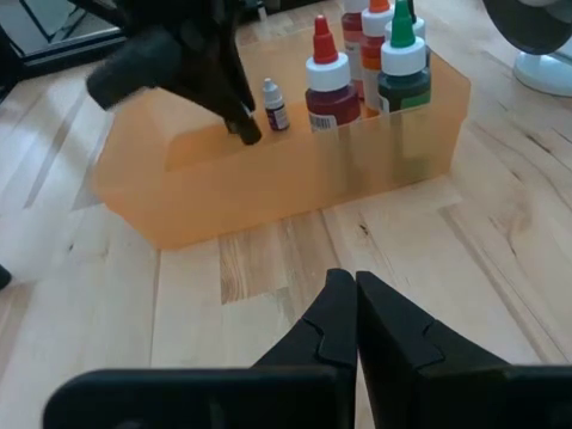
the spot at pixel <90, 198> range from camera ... 14 in
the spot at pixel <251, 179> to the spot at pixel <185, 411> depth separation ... 8 in
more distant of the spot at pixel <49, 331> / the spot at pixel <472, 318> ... the spot at pixel <49, 331>
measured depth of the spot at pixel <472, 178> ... 11 in
